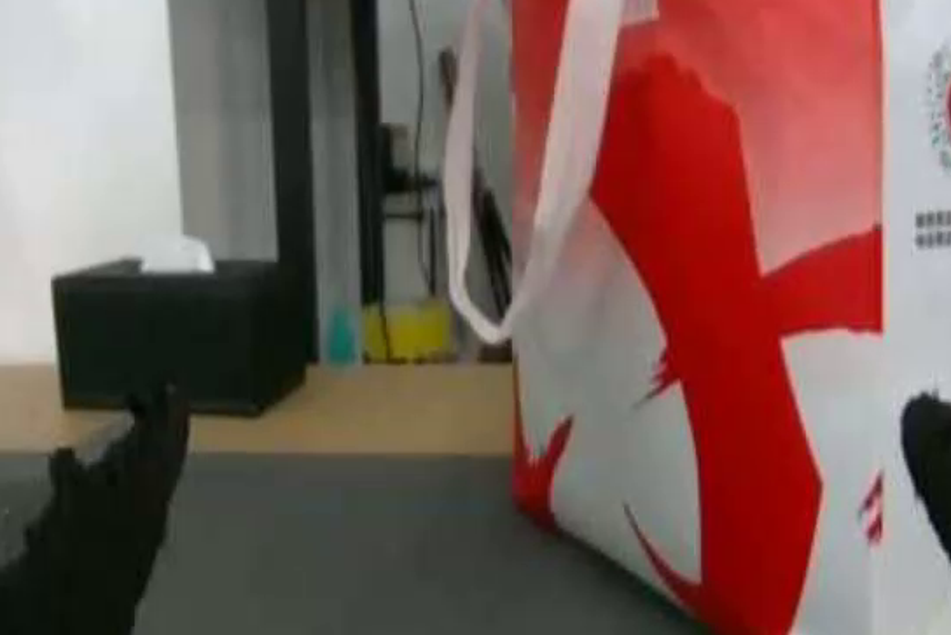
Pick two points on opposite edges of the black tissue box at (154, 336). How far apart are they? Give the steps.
Actual size ~ 22.0 cm
Edge pixels: (56, 335), (299, 338)
Apparent size = sqrt((299 - 56)**2 + (338 - 335)**2) = 243 px
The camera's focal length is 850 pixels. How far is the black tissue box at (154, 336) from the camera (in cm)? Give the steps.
Distance from the camera = focal length * actual size / apparent size = 850 * 22.0 / 243 = 77.0 cm
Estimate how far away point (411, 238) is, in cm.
205.3
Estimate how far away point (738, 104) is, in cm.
33.9
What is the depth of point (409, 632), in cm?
44.5
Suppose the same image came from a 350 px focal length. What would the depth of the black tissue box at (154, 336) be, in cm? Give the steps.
Distance from the camera = focal length * actual size / apparent size = 350 * 22.0 / 243 = 31.7 cm
